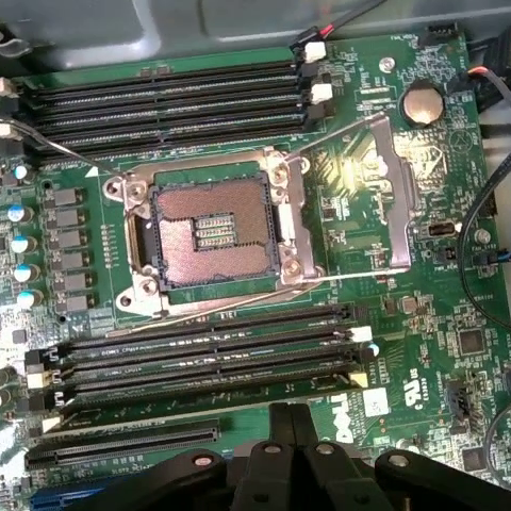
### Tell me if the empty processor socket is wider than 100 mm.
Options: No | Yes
No

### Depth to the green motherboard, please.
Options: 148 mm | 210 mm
210 mm

